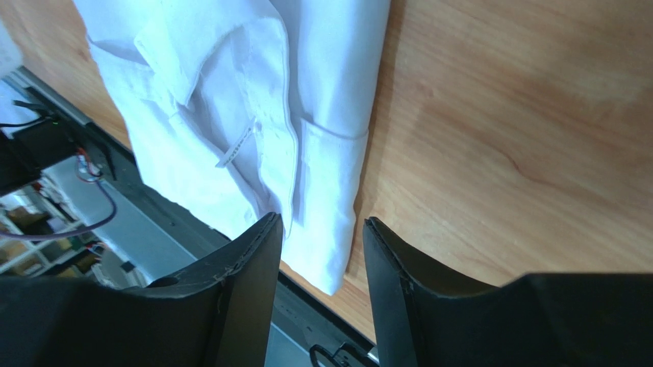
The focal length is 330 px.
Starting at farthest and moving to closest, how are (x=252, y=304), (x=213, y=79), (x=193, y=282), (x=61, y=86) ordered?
(x=61, y=86), (x=213, y=79), (x=252, y=304), (x=193, y=282)

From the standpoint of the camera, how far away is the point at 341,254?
9.68 inches

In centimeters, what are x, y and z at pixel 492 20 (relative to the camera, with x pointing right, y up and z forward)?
(6.5, 6.2, 12.4)

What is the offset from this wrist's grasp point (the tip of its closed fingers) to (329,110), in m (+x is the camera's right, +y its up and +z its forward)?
(0.004, 0.053, 0.016)

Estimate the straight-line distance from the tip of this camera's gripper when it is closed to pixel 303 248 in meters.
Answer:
0.115

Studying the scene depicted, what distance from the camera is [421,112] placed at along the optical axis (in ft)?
0.533

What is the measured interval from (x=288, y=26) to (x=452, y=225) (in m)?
0.140

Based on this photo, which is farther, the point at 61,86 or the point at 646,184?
the point at 61,86

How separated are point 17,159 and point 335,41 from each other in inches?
20.23

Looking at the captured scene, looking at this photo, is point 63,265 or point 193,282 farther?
point 63,265

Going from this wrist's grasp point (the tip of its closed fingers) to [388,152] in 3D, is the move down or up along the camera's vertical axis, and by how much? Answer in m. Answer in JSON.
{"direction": "up", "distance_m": 0.034}

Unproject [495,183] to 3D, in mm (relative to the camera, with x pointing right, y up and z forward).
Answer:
(85, 0, 160)

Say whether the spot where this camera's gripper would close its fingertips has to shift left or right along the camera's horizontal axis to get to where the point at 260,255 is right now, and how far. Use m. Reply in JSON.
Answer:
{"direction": "left", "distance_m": 0.019}

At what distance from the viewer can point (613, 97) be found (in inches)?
4.58

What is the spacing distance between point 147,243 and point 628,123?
692 mm

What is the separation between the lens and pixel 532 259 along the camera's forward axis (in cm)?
17.3

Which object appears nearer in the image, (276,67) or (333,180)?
(276,67)

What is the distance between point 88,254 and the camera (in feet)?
13.446

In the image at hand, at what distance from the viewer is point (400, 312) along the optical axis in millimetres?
75

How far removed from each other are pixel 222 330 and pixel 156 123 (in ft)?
0.797

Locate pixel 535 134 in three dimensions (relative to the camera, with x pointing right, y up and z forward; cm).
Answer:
(9.0, 2.0, 13.8)

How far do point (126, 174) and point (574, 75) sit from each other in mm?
519

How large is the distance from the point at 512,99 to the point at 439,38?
40mm

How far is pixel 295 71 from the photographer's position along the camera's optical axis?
0.169m

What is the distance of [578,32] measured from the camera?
4.42 inches

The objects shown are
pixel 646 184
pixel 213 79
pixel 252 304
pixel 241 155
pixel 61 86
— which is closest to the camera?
pixel 252 304

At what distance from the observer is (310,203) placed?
218mm
